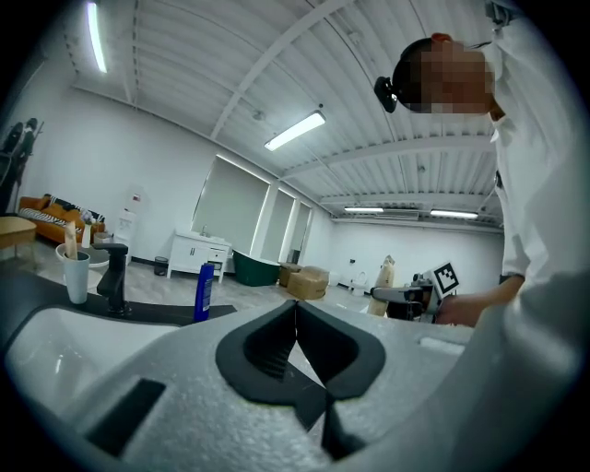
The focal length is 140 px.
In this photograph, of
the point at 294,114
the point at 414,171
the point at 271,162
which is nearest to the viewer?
the point at 294,114

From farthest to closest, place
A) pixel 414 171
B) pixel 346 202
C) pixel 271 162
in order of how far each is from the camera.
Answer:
pixel 346 202, pixel 271 162, pixel 414 171

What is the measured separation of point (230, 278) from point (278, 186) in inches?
108.44

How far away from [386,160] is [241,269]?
3.617m

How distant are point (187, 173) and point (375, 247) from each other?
5.519 metres

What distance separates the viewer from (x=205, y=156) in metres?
2.487

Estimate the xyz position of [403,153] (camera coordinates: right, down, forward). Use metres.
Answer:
(1.622, -1.182, 1.634)

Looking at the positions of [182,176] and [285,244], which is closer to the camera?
[182,176]

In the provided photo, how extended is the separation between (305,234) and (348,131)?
358.8 cm

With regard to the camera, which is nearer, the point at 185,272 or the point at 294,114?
the point at 294,114

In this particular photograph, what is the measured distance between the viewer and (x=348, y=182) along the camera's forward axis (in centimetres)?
328.9

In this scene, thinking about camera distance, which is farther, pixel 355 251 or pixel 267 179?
pixel 355 251

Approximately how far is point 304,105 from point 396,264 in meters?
4.585

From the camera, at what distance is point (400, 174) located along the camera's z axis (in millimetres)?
2361

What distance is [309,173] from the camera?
3.442 m

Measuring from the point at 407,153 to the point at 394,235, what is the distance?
3.044 metres

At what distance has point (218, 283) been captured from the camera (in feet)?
7.938

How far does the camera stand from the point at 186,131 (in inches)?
81.96

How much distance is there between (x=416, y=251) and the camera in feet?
11.049

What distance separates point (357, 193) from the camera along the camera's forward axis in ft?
12.151

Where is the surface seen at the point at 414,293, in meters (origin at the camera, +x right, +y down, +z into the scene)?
(0.237, 0.125, 0.215)

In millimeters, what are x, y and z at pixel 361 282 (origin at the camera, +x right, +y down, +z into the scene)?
(2087, 1631, 4035)

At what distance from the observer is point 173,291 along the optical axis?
153.7 centimetres
